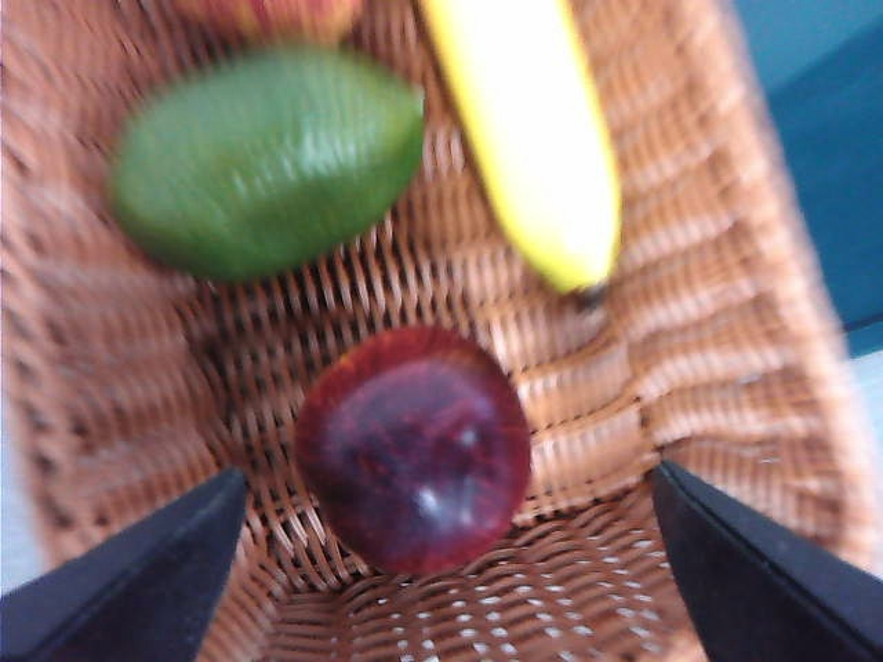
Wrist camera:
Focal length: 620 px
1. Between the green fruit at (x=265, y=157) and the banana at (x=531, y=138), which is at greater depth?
banana
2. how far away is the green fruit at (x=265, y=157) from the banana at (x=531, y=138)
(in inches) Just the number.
2.9
